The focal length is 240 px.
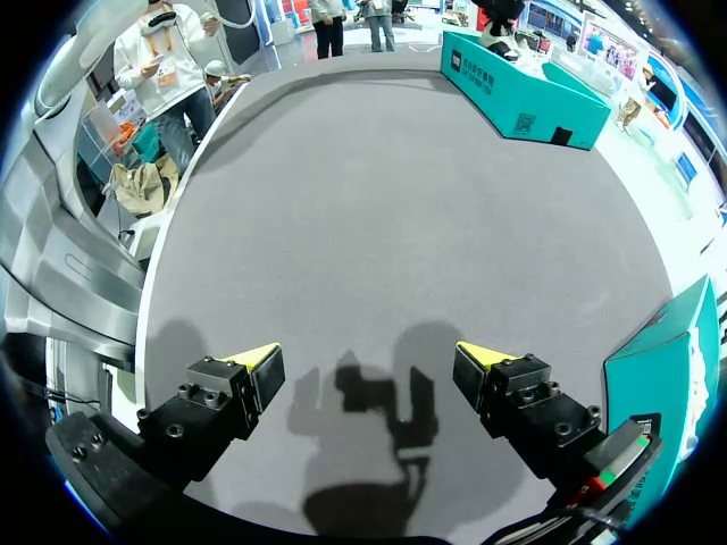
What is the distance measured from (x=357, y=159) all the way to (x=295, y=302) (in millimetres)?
221

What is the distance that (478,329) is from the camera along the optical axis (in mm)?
213

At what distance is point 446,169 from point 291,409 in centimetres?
35.1

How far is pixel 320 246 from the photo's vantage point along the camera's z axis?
26.9 centimetres

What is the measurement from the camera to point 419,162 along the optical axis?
32.2cm

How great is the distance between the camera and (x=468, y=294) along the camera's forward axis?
0.231 meters

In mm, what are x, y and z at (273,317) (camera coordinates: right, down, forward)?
(-100, 59, 234)

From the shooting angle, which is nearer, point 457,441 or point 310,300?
point 457,441

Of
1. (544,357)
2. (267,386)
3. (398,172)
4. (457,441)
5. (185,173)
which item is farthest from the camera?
(185,173)

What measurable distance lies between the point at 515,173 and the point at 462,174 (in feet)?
0.312

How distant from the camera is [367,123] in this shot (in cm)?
38.0

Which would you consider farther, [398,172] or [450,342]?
[398,172]

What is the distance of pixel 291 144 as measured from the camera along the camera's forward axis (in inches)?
14.49

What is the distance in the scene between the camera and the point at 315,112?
1.367 ft

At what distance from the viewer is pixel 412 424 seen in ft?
0.586

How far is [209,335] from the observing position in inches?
8.96

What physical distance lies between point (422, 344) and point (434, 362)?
21 millimetres

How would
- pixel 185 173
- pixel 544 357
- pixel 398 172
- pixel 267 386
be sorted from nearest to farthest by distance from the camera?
1. pixel 267 386
2. pixel 544 357
3. pixel 398 172
4. pixel 185 173

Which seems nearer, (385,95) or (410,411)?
(410,411)

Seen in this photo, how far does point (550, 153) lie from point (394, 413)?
0.498 metres

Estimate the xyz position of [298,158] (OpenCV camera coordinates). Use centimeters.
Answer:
(-11.2, -16.3, 34.7)

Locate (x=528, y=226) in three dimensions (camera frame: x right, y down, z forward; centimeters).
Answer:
(20.9, -4.5, 26.2)

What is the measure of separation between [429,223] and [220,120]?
619 millimetres
